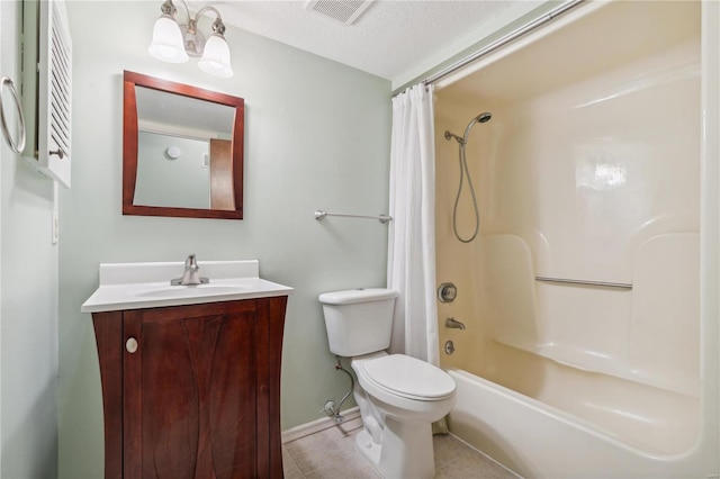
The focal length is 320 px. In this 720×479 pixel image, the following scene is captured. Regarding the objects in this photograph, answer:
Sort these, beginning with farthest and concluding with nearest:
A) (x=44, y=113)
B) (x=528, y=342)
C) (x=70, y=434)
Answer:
(x=528, y=342), (x=70, y=434), (x=44, y=113)

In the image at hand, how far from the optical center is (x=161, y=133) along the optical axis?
1.48 metres

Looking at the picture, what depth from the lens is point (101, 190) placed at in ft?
4.47

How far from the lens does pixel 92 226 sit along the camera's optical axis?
52.8 inches

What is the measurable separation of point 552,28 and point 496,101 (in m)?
0.84

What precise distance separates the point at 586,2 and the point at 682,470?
67.6 inches

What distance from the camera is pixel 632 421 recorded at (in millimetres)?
1624

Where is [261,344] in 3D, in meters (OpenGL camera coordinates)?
(-0.37, -0.40, -1.20)

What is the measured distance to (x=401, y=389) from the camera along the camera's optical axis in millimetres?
1326

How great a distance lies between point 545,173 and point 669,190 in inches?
25.2

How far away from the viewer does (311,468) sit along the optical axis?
1.52 meters

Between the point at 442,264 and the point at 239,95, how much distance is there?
1599mm

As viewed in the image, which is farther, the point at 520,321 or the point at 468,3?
the point at 520,321

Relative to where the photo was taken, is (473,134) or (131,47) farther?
(473,134)

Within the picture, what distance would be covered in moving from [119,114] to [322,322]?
4.62 feet

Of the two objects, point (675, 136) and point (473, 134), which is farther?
point (473, 134)

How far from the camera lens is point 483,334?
90.3 inches

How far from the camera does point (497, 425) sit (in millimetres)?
1539

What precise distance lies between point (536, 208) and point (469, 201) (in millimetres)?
439

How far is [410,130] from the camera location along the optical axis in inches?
76.9

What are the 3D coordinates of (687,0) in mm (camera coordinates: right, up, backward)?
(1419, 1034, -1378)

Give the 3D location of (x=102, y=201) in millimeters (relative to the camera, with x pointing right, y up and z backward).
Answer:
(-1100, 161, -1362)

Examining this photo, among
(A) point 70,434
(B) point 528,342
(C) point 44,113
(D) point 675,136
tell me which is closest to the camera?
(C) point 44,113
